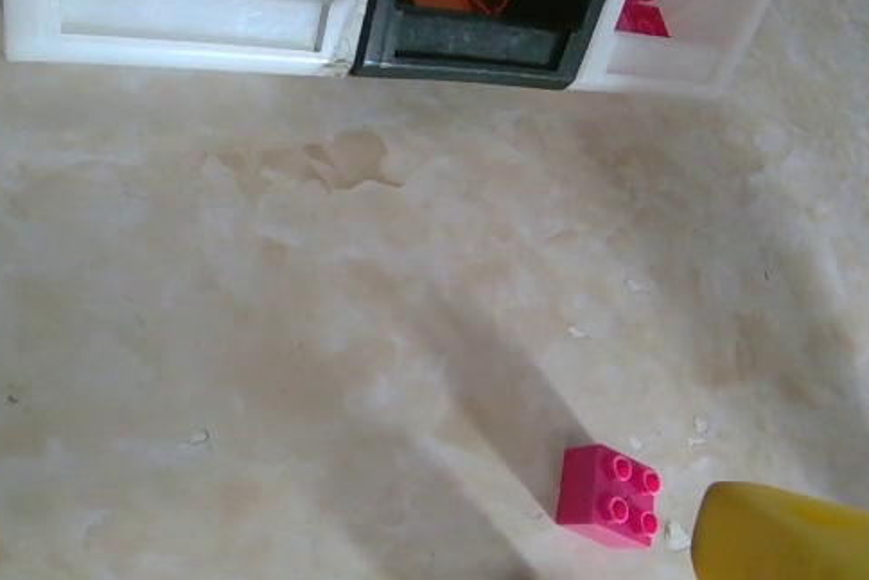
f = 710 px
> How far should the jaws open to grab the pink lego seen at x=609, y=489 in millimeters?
36 millimetres
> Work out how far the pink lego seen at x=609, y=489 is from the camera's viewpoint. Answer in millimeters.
270 millimetres
